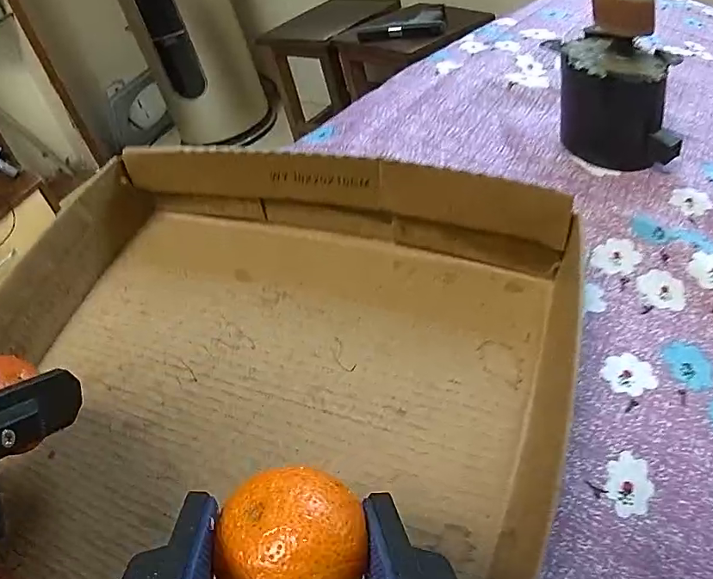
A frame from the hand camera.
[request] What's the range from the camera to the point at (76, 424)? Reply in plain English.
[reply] The point at (76, 424) sits about 174 millimetres away.
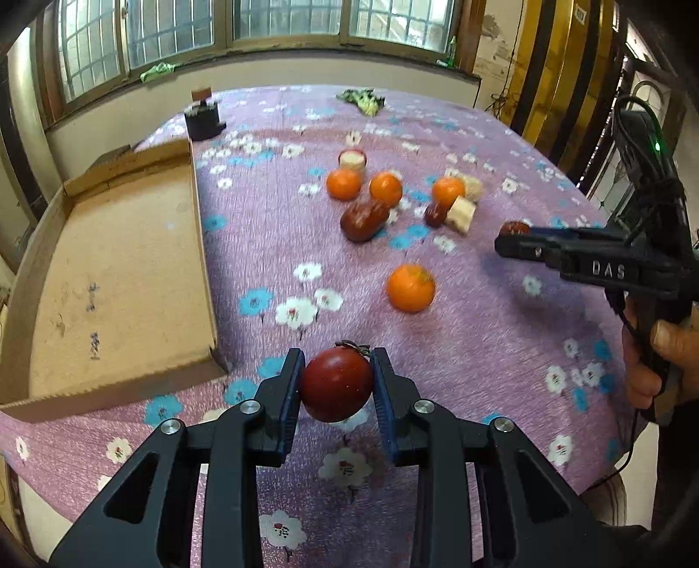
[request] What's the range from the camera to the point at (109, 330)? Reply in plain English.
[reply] The point at (109, 330) sits about 142 millimetres away.
